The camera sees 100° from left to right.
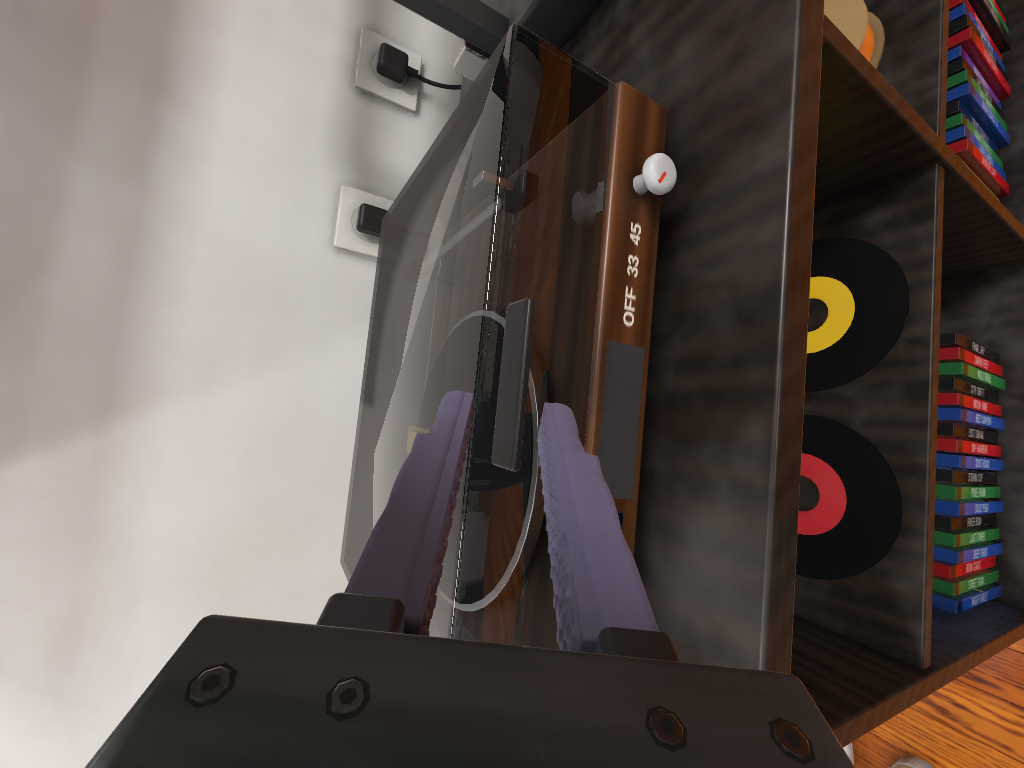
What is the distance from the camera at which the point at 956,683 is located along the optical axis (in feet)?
2.129

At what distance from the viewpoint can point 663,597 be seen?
9.81 inches

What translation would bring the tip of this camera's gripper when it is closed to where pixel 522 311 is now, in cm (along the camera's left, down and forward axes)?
(-0.7, -4.6, 3.1)

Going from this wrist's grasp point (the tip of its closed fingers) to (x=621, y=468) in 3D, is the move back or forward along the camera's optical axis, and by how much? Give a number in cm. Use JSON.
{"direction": "forward", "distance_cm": 8.1}

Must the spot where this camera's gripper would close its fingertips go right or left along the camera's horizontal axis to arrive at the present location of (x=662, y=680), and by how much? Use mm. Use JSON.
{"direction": "right", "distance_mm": 22}

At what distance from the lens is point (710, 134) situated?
0.851ft

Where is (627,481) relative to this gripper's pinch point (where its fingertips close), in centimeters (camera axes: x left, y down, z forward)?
(-7.0, 4.4, 8.3)

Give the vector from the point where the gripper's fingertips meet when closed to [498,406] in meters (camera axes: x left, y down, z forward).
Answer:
(0.004, -0.002, 0.041)

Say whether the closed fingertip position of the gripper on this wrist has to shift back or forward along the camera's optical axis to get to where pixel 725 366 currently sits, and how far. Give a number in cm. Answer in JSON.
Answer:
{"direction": "forward", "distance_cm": 6.5}

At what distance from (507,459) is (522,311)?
68 mm

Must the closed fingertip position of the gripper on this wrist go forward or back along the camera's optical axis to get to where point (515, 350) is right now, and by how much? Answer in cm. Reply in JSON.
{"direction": "forward", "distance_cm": 3.3}

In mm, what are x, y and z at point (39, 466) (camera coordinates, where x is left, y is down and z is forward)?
(467, 81, 423)

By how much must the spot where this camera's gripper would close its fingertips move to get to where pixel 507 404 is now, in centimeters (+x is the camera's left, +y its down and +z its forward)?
(0.0, -0.3, 3.3)

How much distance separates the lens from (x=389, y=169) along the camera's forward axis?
59.7 centimetres

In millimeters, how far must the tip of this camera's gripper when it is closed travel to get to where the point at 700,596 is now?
157

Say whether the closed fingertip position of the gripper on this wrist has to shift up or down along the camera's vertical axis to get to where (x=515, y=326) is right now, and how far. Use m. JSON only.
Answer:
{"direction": "up", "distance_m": 0.040}

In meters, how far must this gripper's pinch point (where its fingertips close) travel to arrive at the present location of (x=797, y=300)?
0.163

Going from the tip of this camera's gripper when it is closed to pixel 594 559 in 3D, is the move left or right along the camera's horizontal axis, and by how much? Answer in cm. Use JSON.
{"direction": "right", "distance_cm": 1.9}
